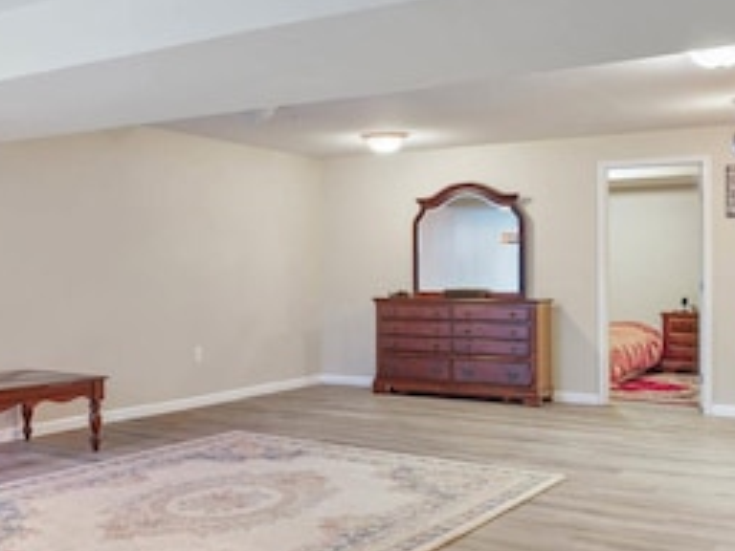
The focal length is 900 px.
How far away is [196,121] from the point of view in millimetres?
6804

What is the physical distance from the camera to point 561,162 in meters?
8.19

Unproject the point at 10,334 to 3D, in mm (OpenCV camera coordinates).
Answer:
(-2459, 403, 5869)

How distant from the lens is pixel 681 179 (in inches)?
417

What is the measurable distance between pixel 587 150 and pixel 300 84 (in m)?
4.24

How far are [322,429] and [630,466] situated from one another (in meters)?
2.08

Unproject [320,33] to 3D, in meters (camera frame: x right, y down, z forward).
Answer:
(-0.19, -0.91, 3.44)

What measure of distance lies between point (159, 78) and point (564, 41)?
176cm

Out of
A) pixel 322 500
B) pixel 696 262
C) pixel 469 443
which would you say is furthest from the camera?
pixel 696 262

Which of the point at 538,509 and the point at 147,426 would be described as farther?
the point at 147,426

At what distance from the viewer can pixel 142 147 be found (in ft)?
23.1

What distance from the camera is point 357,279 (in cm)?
910

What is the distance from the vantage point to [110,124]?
5.24m

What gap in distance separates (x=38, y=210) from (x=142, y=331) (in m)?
1.35

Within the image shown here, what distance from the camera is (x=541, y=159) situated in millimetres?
8286

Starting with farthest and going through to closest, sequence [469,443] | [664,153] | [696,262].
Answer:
[696,262], [664,153], [469,443]

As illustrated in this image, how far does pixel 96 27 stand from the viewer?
3704mm

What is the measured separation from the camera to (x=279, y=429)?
639 cm

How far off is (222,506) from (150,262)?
333 cm

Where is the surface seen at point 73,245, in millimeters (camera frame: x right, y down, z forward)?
(-2180, -224, 6398)

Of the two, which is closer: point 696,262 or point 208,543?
point 208,543

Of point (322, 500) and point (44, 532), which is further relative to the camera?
point (322, 500)

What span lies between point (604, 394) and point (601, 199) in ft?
5.44
